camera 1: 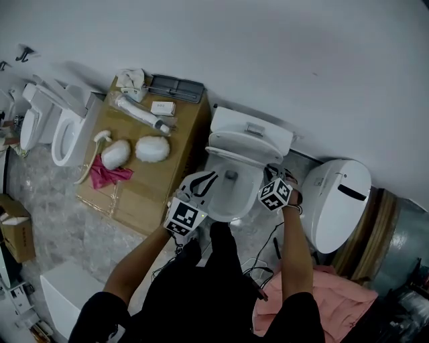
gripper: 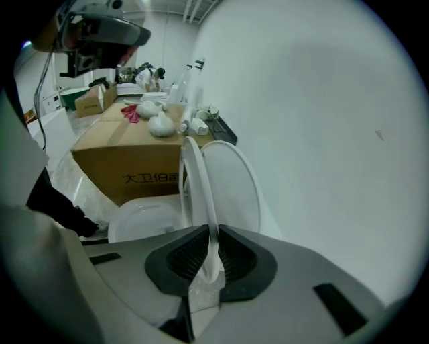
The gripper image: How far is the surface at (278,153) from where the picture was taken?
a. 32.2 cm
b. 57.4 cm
a

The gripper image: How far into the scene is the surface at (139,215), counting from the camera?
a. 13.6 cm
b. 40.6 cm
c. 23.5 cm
b

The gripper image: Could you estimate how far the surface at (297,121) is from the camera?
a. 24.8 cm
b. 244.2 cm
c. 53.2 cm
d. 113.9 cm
a

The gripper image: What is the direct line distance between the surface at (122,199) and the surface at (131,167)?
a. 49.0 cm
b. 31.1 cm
b

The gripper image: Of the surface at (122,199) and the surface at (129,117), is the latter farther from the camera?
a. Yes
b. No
b

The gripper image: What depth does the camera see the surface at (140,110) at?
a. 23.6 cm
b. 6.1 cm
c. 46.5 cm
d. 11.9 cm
c

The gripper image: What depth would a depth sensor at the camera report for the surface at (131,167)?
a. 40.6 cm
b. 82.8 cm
a

